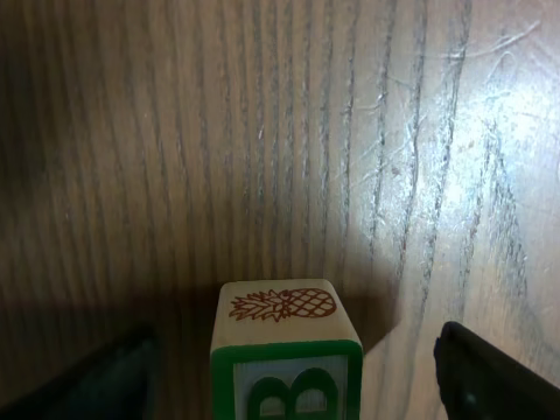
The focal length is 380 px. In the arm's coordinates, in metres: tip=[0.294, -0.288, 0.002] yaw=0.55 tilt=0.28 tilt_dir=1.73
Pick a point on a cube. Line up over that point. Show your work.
Cube: at (287, 355)
Spot straight below the gripper: (290, 344)
Gap right in the image ~ -0.003 m
Gap up in the image ~ 0.009 m (as if seen from straight overhead; perspective puts the point's pixel below the landing spot)
Image right, in the arm's axes = (cos(yaw), sin(yaw)) = (cos(0.55), sin(0.55)) = (0.853, 0.523)
Image up, in the arm's axes = (-sin(yaw), cos(yaw)) = (-0.523, 0.853)
Move = gap right * image right + gap up * image up = -0.003 * (0.853, 0.523) + 0.009 * (-0.523, 0.853) = (-0.007, 0.006) m
Target = tip + move = (0.294, -0.288) + (-0.007, 0.006) = (0.287, -0.282) m
Distance to move = sqrt((-0.007)**2 + 0.006**2) = 0.009 m
Lined up to begin with (within 0.02 m)? 0.009 < 0.02, so yes
